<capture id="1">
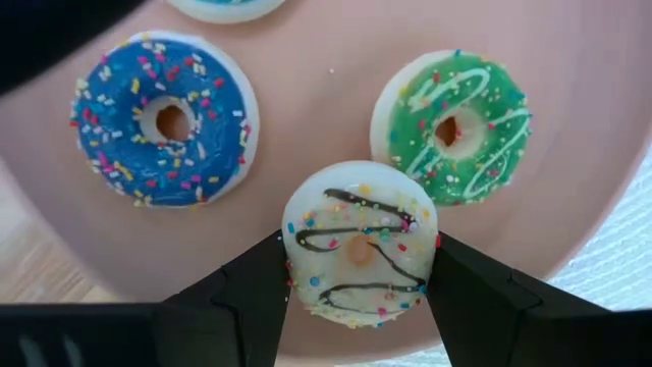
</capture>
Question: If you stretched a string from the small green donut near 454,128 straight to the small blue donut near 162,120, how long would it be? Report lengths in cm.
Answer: 9

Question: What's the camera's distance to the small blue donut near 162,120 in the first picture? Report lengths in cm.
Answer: 9

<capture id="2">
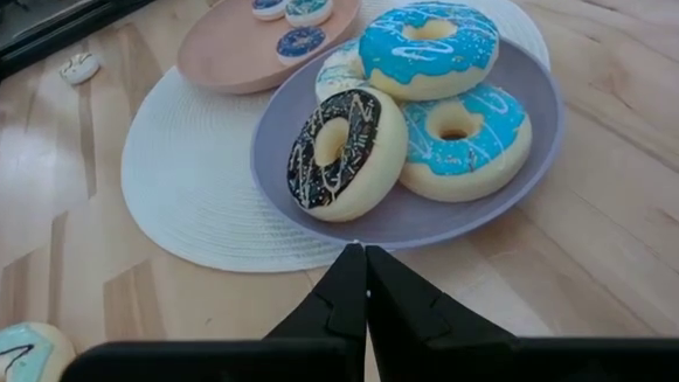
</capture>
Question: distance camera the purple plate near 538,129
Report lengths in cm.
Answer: 22

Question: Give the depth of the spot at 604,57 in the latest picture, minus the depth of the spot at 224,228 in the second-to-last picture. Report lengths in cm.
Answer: 16

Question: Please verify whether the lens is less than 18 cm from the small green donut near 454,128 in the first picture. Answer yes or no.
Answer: Yes.

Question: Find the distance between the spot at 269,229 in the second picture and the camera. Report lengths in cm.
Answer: 25

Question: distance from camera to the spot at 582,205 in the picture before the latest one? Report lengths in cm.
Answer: 11

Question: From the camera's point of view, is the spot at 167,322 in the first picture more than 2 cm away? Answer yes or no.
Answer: Yes.

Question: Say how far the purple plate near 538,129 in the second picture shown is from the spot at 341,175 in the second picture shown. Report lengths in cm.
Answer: 12

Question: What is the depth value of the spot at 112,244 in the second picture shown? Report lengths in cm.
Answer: 28

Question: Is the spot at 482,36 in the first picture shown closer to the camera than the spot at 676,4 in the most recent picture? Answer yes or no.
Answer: Yes.

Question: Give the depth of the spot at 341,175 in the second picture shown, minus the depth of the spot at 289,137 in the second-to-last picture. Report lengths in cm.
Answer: 9

